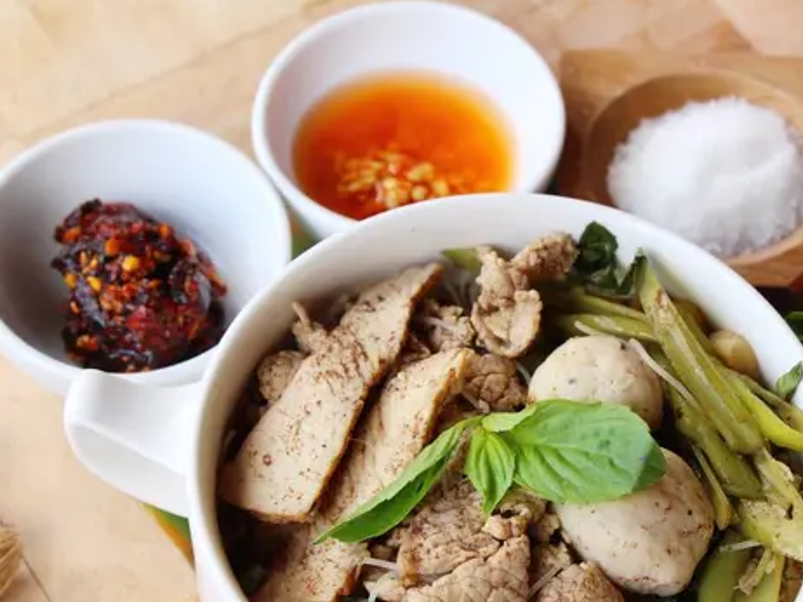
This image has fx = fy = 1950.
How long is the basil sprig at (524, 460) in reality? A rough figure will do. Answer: 7 centimetres.
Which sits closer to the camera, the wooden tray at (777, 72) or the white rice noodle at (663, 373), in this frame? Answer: The white rice noodle.
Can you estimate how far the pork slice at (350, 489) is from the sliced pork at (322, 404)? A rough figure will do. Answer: 2 centimetres.
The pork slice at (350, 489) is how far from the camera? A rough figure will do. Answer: 44 centimetres.
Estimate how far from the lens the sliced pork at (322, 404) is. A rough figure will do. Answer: 44 centimetres.
